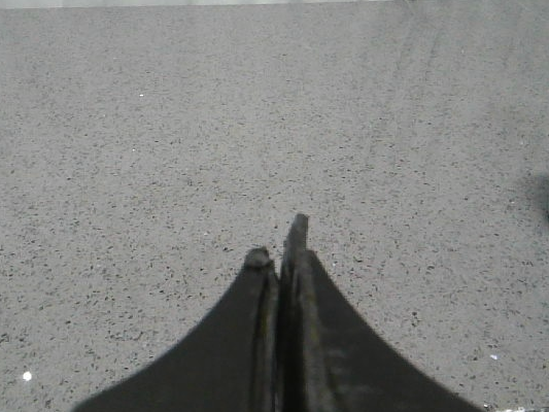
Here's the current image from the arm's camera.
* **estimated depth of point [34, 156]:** 17.2 in
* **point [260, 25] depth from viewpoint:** 26.6 in
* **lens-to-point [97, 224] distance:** 14.6 in
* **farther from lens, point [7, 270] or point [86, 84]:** point [86, 84]
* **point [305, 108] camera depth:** 19.7 in
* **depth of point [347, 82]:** 21.4 in
